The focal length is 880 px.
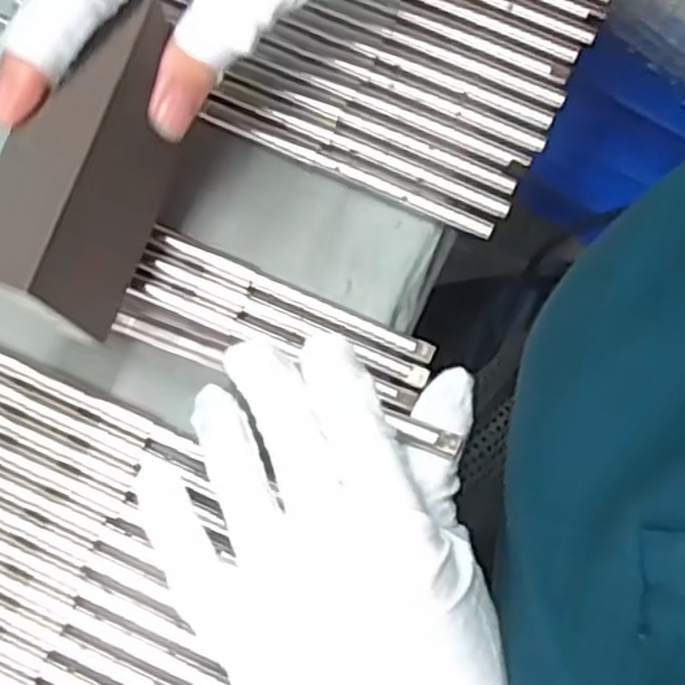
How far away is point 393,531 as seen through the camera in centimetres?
25.8

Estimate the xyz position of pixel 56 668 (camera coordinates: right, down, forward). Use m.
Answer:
(-0.099, 0.113, 0.299)

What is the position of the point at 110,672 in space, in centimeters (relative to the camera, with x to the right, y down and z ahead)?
(-8.1, 11.4, 30.0)

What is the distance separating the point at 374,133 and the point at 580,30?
9.1 cm

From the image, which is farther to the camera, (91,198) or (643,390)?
(91,198)

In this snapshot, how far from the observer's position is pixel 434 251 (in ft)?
1.124

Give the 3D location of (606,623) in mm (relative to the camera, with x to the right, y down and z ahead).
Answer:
(63, 67, 216)

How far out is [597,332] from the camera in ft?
0.770

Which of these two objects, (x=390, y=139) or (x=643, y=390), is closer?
(x=643, y=390)

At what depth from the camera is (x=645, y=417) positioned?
0.714 feet

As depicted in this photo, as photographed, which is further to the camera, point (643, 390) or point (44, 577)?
point (44, 577)

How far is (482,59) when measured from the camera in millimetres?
352

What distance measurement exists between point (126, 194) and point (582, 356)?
0.594 feet

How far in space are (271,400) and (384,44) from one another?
155 millimetres

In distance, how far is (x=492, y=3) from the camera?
1.167 ft

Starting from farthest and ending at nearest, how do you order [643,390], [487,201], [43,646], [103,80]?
[487,201], [43,646], [103,80], [643,390]

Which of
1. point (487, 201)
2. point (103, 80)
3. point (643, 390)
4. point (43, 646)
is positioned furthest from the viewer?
point (487, 201)

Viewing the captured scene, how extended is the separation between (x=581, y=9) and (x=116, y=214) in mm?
199

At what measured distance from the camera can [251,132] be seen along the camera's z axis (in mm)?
342

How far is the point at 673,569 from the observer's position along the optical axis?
0.209m

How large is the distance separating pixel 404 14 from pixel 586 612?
240mm

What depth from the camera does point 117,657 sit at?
0.301 meters
